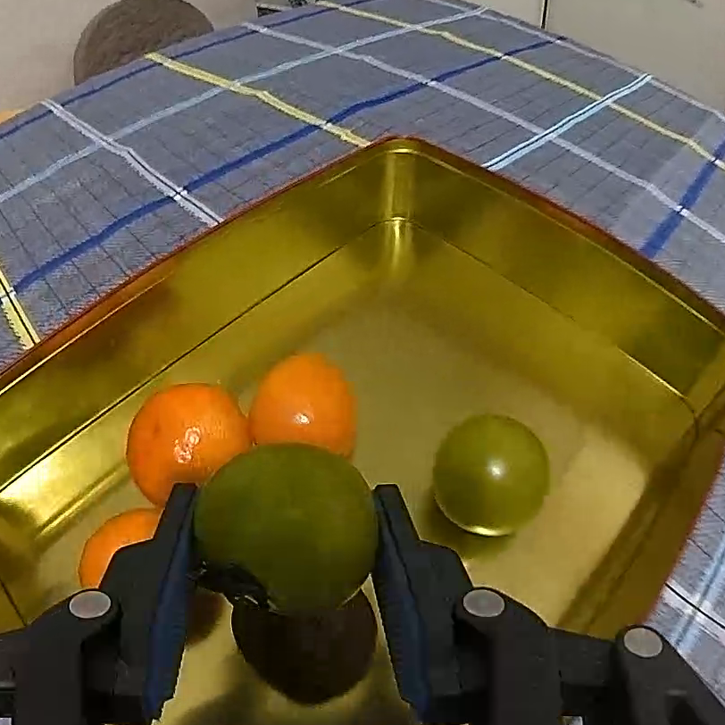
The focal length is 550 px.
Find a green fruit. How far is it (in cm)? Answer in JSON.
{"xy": [288, 512], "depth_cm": 9.4}
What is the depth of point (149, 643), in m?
0.071
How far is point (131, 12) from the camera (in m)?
1.286
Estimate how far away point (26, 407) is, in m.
0.171
